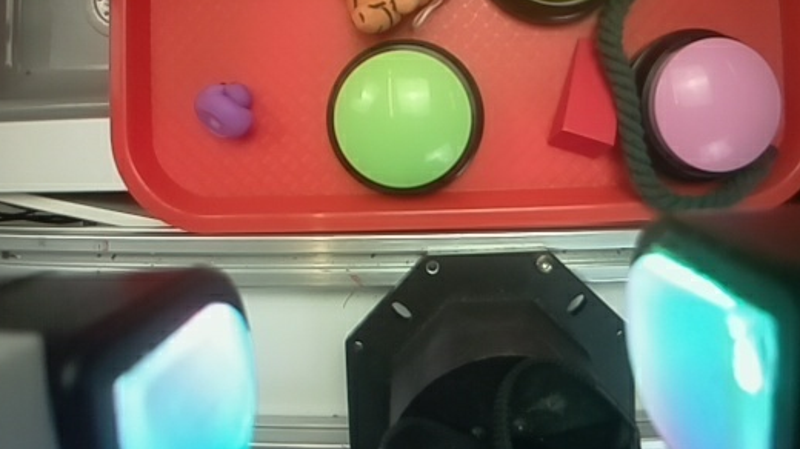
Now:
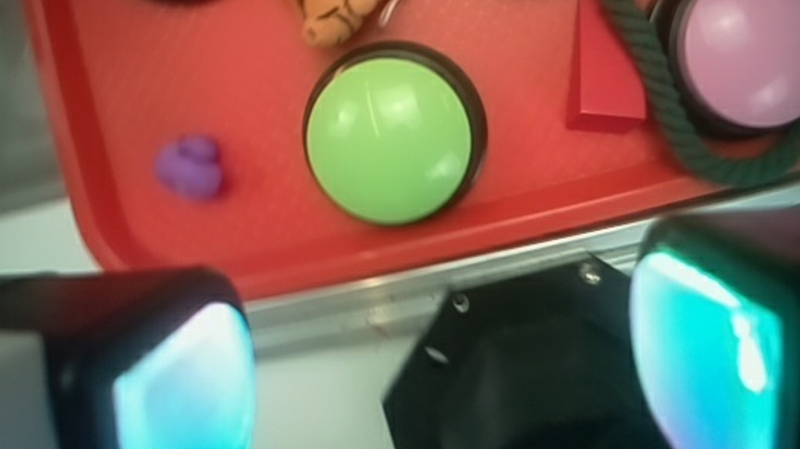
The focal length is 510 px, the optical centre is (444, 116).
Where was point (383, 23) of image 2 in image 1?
[416, 25]
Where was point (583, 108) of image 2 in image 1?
[565, 126]
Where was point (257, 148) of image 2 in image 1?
[285, 107]
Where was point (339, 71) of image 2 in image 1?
[372, 54]
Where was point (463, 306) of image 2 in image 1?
[434, 271]
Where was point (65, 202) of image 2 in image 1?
[105, 118]
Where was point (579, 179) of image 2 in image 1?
[549, 188]
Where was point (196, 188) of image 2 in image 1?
[228, 127]
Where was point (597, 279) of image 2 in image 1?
[549, 269]
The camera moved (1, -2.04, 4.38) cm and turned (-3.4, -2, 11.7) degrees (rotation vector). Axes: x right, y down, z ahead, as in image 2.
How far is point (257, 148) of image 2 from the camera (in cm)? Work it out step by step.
Match in image 1: (285, 107)
Lens distortion: small
Without the rotation = (285, 107) rotated by (3.4, 2, -11.7) degrees = (302, 107)
Shift in x = 302 − 257 = 45 px
Pixels from centre = 302 − 444 = -142 px
Depth = (focal length × move right − pixels from centre × move ahead) / shift = (510 × 1 − (-142) × 4.38) / 45 = (510 − (-621.96)) / 45 = 1131.96 / 45 = 25.2 cm
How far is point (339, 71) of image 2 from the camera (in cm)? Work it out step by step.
Match in image 1: (372, 54)
Lens distortion: small
Without the rotation = (372, 54) rotated by (3.4, 2, -11.7) degrees = (375, 38)
Shift in x = 375 − 339 = 36 px
Pixels from centre = 375 − 444 = -69 px
Depth = (focal length × move right − pixels from centre × move ahead) / shift = (510 × 1 − (-69) × 4.38) / 36 = (510 − (-302.22)) / 36 = 812.22 / 36 = 22.6 cm
